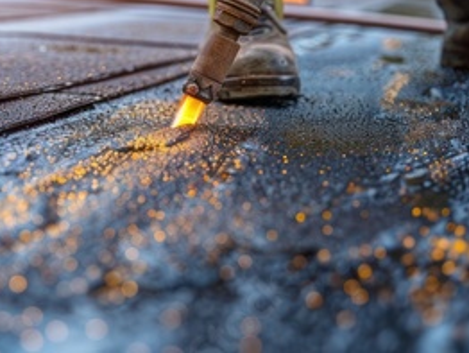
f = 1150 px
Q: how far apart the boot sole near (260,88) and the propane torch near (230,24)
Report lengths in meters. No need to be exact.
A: 0.23
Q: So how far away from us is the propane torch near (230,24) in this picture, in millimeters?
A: 1313
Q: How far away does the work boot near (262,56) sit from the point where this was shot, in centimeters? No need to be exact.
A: 153
